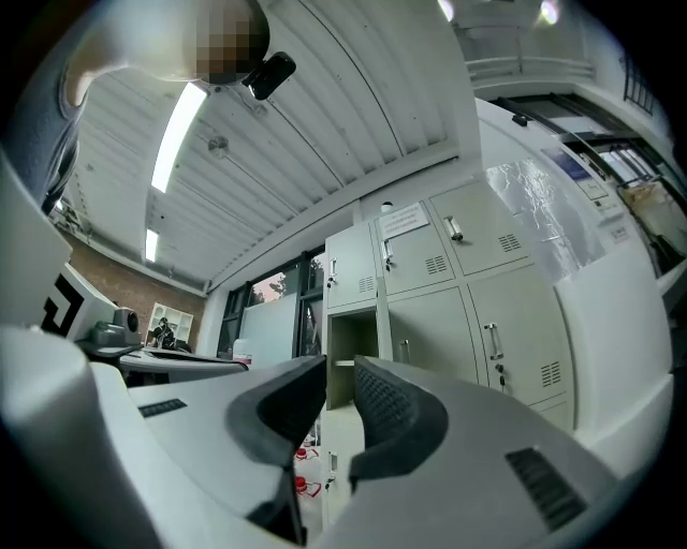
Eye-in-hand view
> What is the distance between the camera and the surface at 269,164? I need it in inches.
55.7
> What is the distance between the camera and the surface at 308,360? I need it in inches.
4.0
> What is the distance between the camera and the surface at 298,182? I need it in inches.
64.8
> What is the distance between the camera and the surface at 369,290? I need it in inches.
26.5
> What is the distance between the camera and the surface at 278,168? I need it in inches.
58.0
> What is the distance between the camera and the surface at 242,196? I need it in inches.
67.3
